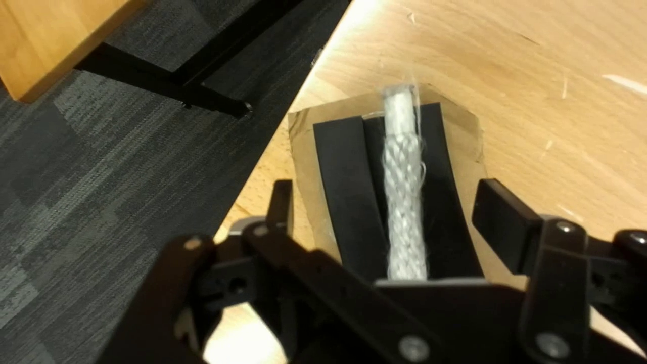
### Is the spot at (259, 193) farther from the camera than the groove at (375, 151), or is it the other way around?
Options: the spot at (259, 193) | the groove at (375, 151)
the spot at (259, 193)

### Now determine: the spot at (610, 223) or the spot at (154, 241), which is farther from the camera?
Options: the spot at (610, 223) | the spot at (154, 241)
the spot at (154, 241)

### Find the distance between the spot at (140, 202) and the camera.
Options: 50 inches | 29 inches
50 inches

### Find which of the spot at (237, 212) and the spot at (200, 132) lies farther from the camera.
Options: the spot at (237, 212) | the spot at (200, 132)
the spot at (200, 132)

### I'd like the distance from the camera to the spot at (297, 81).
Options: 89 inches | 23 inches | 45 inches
45 inches

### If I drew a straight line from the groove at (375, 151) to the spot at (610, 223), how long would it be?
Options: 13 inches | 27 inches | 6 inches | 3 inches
6 inches

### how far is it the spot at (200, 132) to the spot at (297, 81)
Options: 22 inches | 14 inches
14 inches

